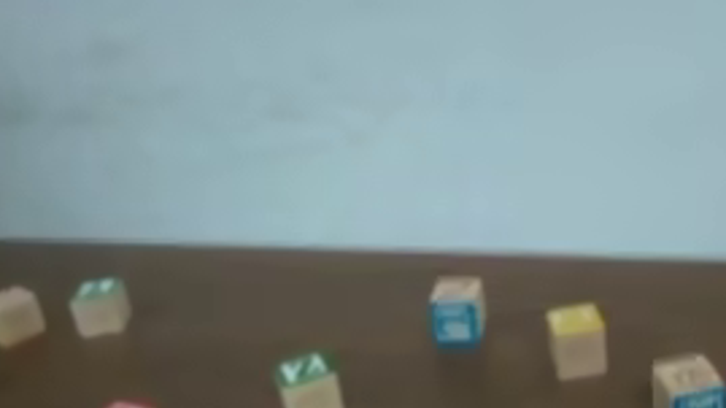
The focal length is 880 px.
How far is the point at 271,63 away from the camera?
2.318 feet

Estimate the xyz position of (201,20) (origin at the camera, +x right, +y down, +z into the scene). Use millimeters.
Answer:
(-122, -144, 716)

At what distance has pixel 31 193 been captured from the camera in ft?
2.844

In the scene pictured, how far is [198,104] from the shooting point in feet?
2.460

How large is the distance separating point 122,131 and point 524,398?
1.476 feet

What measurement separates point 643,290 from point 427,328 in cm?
15.3

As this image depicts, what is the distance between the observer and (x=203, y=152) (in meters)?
0.768

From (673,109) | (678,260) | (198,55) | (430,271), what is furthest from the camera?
(198,55)

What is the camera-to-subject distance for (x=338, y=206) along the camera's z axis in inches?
28.95

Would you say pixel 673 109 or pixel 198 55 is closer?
pixel 673 109

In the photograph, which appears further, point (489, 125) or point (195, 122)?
point (195, 122)

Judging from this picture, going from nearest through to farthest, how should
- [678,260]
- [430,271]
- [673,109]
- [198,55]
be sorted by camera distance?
[673,109] < [678,260] < [430,271] < [198,55]

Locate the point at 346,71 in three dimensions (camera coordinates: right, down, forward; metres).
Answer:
(-0.009, -0.101, 0.682)

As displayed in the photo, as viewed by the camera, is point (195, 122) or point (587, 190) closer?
point (587, 190)

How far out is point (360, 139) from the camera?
70.1 cm

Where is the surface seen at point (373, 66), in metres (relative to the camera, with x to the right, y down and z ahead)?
(0.011, -0.104, 0.671)

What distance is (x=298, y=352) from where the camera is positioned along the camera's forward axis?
1.959 feet

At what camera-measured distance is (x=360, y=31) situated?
66.4cm

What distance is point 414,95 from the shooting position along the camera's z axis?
2.190 ft

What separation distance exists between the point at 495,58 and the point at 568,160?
0.093 m

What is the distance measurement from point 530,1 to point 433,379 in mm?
267

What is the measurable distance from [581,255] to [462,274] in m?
0.093

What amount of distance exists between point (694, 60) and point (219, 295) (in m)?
0.397
